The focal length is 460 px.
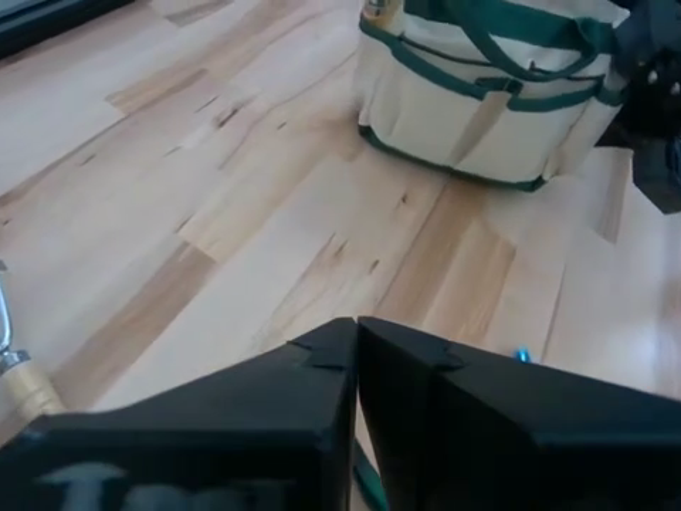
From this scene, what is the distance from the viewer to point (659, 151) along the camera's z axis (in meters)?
0.338

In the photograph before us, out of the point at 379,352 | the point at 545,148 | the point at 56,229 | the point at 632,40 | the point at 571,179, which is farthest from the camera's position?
the point at 571,179

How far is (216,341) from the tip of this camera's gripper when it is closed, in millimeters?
174

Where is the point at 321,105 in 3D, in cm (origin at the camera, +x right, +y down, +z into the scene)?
(-1.8, -13.3, 41.0)

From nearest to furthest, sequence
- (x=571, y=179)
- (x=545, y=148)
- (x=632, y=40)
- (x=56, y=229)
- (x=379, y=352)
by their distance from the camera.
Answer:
(x=379, y=352) < (x=56, y=229) < (x=632, y=40) < (x=545, y=148) < (x=571, y=179)

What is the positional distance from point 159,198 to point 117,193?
27 millimetres

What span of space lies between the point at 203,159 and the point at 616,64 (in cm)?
29.4

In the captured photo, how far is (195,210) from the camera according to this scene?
30.6cm

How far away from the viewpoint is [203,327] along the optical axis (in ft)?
0.869

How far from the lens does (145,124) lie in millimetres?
331

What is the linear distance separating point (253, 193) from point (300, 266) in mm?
66

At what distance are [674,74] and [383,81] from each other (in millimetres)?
189

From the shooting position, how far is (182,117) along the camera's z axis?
347 mm

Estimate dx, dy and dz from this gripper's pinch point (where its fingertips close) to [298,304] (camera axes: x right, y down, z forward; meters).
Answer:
(-0.031, 0.011, 0.186)

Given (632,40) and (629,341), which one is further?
(629,341)

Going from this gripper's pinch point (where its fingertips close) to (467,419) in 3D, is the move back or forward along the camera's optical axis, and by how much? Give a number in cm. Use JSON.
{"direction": "back", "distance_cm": 5.3}

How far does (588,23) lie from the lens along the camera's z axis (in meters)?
0.304

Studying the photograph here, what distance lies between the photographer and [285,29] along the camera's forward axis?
0.456 m

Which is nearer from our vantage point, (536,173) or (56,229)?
(56,229)

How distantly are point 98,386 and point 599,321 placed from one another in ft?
1.204

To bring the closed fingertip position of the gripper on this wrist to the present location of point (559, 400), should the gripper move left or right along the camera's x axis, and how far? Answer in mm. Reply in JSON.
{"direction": "right", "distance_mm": 20}

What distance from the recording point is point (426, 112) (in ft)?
1.146

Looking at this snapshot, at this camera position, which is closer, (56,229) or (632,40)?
(56,229)

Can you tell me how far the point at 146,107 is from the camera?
0.341m

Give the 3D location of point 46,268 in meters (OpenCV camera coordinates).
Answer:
(-0.168, 0.008, 0.250)

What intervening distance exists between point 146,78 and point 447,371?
14.64 inches

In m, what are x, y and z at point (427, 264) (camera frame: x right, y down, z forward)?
(0.065, 0.007, 0.352)
